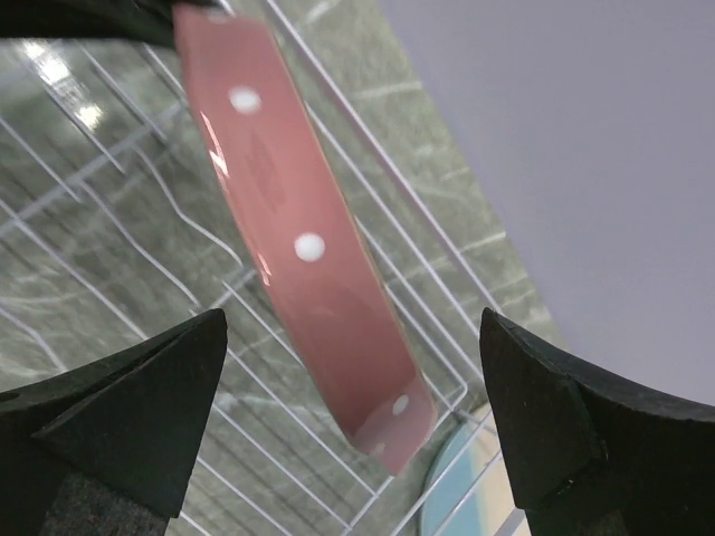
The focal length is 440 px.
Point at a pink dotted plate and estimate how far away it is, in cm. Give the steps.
Location: (294, 220)
Endpoints: (251, 255), (348, 212)
Span in the image = sqrt((348 - 251)^2 + (255 - 212)^2) = 106 px
Physical span ≈ 2.6 cm
Depth = focal length * physical span / span in the image = 440 * 2.6 / 106 = 10.8 cm
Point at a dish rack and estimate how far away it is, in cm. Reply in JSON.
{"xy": [123, 246], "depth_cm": 28.3}
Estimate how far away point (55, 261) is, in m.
0.269
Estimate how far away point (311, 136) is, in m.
0.110
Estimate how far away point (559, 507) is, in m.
0.086
